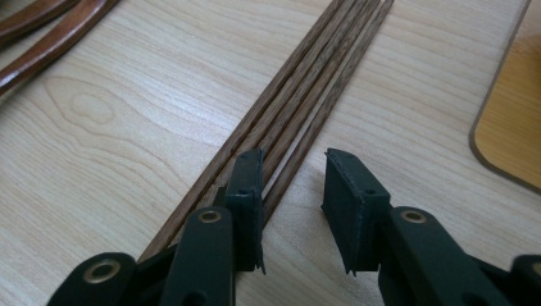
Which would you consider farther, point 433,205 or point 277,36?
point 277,36

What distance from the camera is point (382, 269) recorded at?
0.072 meters

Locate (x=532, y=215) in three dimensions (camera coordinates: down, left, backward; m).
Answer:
(0.025, -0.104, -0.111)

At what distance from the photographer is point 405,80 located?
133 mm

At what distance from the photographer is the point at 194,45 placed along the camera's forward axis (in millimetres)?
143

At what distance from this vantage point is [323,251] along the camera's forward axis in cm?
10.8

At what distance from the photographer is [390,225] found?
0.067 meters

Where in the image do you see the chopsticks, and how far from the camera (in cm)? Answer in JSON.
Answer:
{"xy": [319, 77], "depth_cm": 13.2}

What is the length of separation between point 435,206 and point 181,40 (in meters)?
0.143

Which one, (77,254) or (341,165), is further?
(77,254)

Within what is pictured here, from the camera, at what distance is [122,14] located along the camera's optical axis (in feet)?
0.497

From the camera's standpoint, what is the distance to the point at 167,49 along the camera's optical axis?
0.143 metres

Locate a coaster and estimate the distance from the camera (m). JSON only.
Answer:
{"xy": [510, 120], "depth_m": 0.121}

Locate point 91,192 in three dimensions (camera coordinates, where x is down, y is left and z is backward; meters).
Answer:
(0.017, 0.077, -0.119)

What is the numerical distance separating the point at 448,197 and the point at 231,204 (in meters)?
0.094

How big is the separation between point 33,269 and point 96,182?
0.039 meters

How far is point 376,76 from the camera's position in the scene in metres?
0.134

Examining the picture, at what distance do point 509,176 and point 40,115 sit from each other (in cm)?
21.1

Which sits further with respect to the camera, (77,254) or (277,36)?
(277,36)
